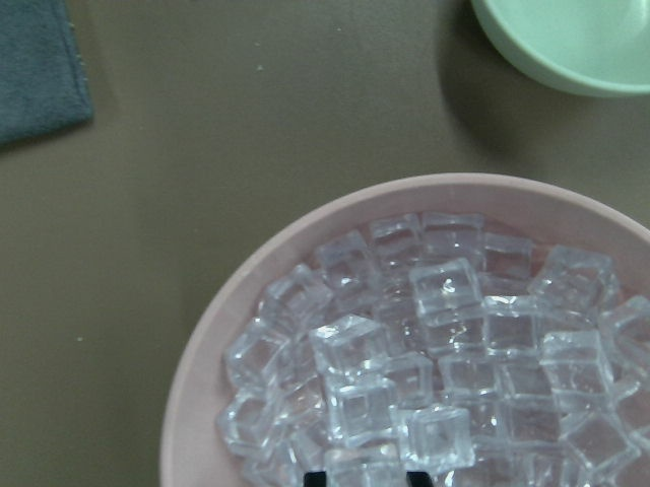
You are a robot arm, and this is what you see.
the spot at pixel (x=98, y=180) z-depth - 0.259 meters.
depth reading for the spot at pixel (x=308, y=333) - 0.197 meters.
the spot at pixel (x=361, y=340) distance to camera - 0.198 meters.
